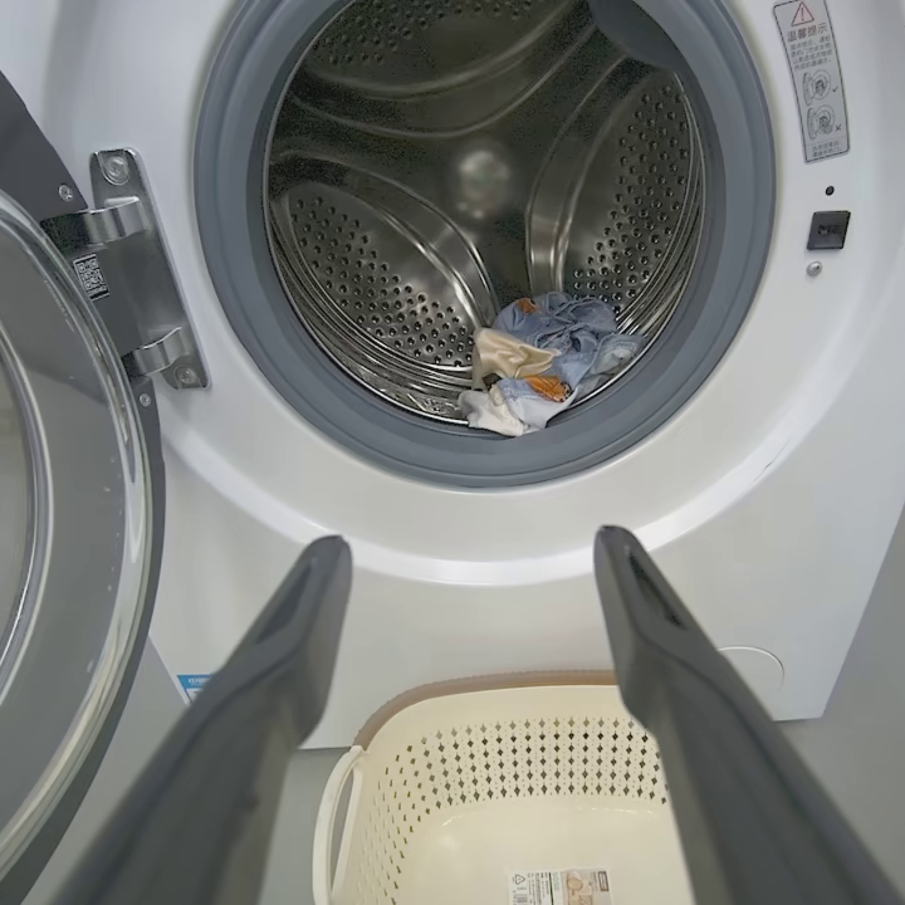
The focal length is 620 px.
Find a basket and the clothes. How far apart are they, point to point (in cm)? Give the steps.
Basket: pixel (503, 781), depth: about 52.7 cm
Clothes: pixel (549, 358), depth: about 49.2 cm
Gap in the image plane: about 36.3 cm
Depth gap = 52.7 - 49.2 = 3.5 cm
Total distance = sqrt(gap in the image plane^2 + depth gap^2) = sqrt(36.3^2 + 3.5^2) = 36.5 cm
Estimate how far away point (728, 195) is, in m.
0.333
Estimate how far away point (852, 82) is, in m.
0.303
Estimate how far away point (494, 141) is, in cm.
61.8
